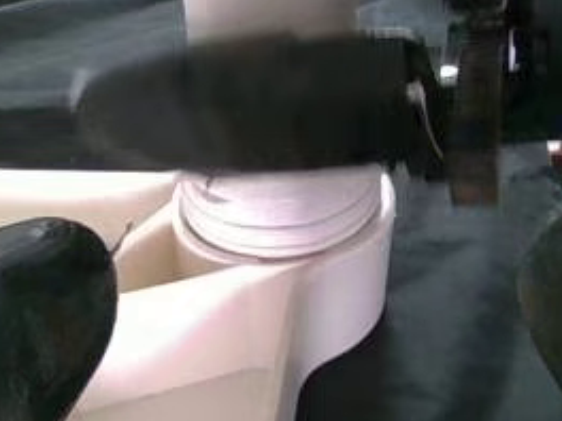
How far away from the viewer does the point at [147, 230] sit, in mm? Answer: 222
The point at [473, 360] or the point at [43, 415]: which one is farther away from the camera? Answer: point at [473, 360]
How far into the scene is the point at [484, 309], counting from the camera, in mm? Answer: 245
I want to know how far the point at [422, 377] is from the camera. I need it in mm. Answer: 226
